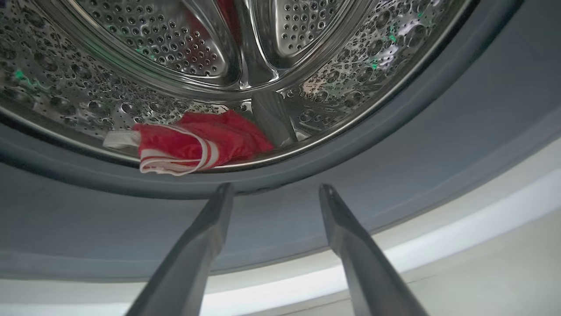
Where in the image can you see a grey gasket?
(394, 145)

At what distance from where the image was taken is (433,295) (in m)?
0.36
